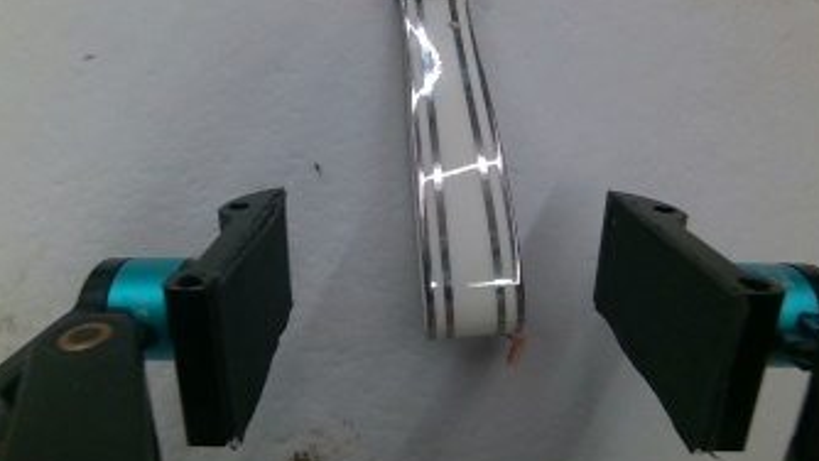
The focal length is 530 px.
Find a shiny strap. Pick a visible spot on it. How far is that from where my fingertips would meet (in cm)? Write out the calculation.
Where the fingertips would meet: at (437, 236), depth ≈ 11.4 cm
Shiny strap: at (459, 202), depth ≈ 10.1 cm
Forward = object depth - fingertip depth = 10.1 - 11.4 = -1.3 cm
Right of the fingertips ≈ 0.3 cm
Down from the fingertips ≈ -0.7 cm
Total distance = √(forward² + right² + down²) = √((-1.3)² + 0.3² + (-0.7)²) = 1.5 cm
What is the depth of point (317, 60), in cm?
12.1
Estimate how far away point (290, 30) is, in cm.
12.2
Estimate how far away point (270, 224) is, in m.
0.085
